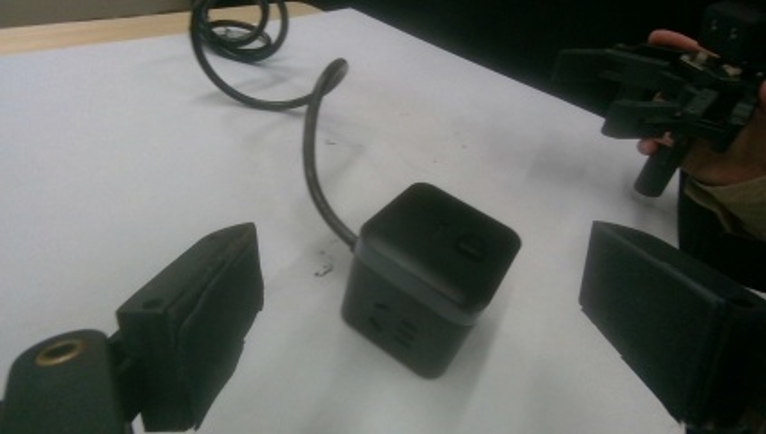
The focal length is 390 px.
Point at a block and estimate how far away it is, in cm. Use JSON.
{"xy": [430, 275], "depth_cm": 15.1}
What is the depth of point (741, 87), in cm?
26.0
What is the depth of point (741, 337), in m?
0.061
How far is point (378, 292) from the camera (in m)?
0.166
